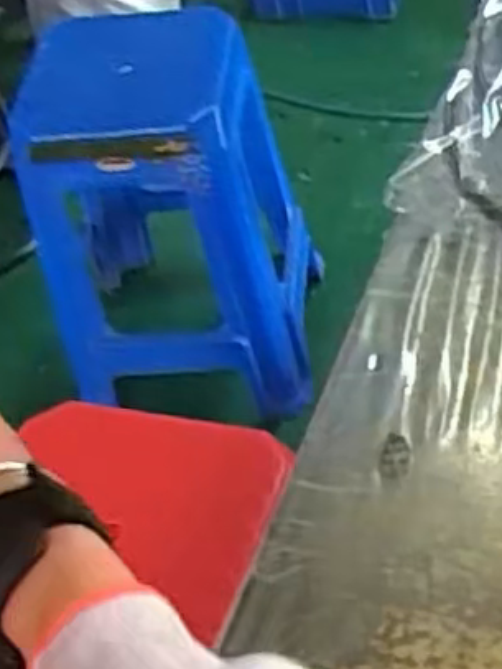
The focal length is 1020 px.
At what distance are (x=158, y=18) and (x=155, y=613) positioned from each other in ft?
4.357

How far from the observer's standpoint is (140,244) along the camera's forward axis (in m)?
1.872

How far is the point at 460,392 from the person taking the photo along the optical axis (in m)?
0.708

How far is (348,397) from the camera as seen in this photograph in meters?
0.714

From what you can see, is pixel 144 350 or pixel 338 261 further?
pixel 338 261

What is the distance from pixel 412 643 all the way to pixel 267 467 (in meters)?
0.390

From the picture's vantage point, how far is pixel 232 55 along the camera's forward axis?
1.522 m

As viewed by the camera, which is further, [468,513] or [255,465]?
[255,465]

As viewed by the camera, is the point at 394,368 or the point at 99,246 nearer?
the point at 394,368

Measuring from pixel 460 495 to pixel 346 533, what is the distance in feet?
0.260

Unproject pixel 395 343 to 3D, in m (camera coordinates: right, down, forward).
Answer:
(0.105, 0.007, 0.737)

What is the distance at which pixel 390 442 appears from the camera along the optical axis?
2.254 feet

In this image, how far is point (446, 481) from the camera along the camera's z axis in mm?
657

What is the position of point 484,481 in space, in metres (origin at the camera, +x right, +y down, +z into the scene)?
(0.153, 0.096, 0.652)

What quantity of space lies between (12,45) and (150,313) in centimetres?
94.7

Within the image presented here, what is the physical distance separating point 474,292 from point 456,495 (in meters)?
0.187

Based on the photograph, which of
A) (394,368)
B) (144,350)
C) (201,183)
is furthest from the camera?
(144,350)

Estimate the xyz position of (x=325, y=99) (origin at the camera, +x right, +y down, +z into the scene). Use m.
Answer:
(0.159, -0.487, 2.197)

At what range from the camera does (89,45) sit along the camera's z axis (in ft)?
4.999

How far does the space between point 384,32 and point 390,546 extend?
1878mm

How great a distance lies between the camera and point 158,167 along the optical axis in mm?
1381

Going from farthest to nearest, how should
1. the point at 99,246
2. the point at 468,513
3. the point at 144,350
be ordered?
the point at 99,246 → the point at 144,350 → the point at 468,513

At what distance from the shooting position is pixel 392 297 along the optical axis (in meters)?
0.782
